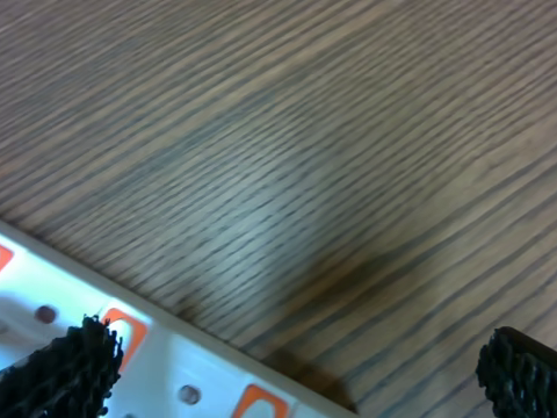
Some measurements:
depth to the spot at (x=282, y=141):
156 millimeters.
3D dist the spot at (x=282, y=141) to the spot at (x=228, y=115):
25 millimeters.
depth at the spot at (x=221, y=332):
147 millimeters.
